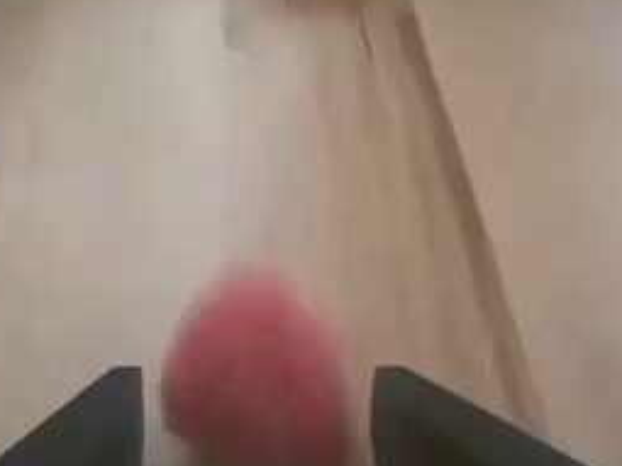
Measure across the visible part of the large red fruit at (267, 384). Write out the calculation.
True size ≈ 2.8 cm
Edges: (162, 384), (345, 384)
Size in the image = 345 - 162 = 183 px
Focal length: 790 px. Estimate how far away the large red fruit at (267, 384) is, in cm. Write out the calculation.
Depth = focal length × true size / size in the image = 790 × 2.8 / 183 = 12.1 cm
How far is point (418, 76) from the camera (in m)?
0.174
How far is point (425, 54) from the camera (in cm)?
17.9
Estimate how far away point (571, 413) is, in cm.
11.5
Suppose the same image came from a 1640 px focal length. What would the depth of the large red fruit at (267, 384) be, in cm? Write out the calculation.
Depth = focal length × true size / size in the image = 1640 × 2.8 / 183 = 25.1 cm
